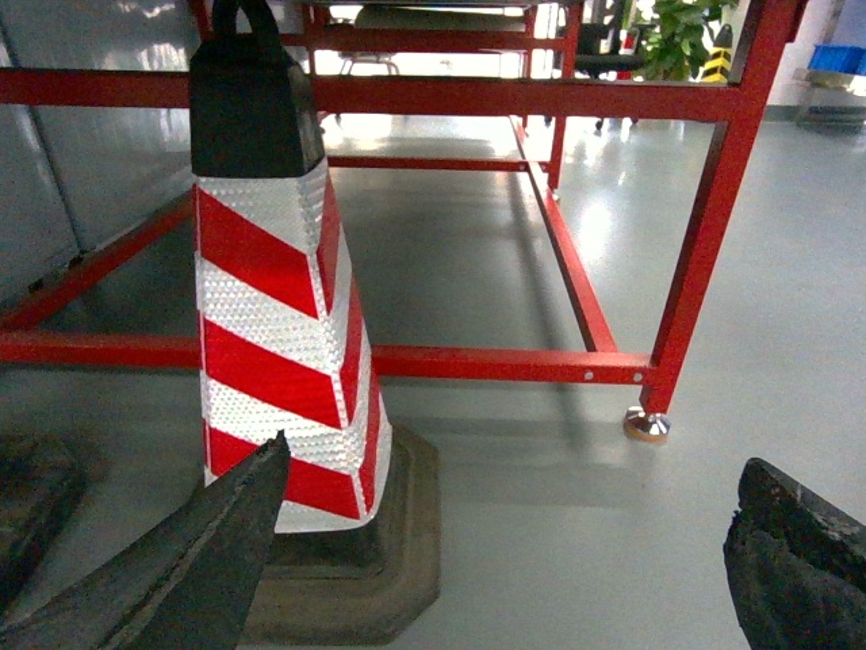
the striped cone at (287,366) measured width: 16.1 centimeters
the striped cone at (287,366) tip-to-tip length: 51.4 centimeters
depth at the striped cone at (287,366): 55.6 centimeters
